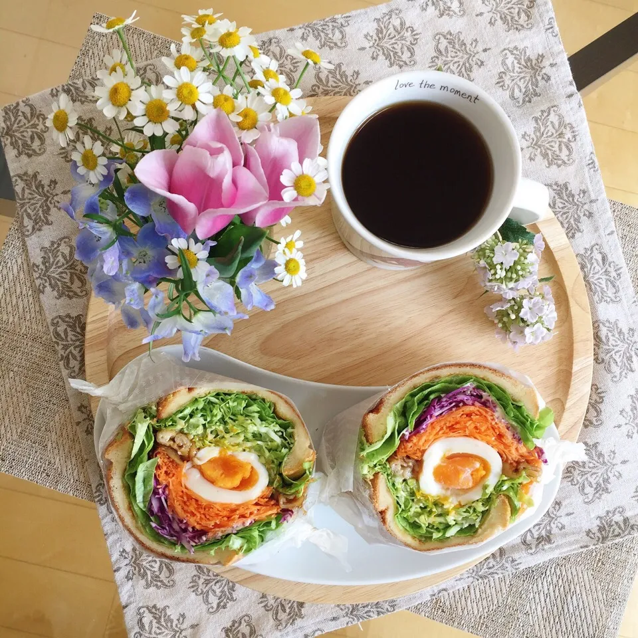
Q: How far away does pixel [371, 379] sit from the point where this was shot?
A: 51.2 cm
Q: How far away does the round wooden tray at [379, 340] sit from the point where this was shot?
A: 51.1 cm
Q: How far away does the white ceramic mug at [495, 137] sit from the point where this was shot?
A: 45.6 cm
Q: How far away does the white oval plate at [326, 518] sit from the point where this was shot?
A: 51.1 cm
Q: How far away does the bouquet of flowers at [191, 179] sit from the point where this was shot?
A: 37.2 cm
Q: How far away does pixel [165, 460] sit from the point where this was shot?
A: 45.6 cm
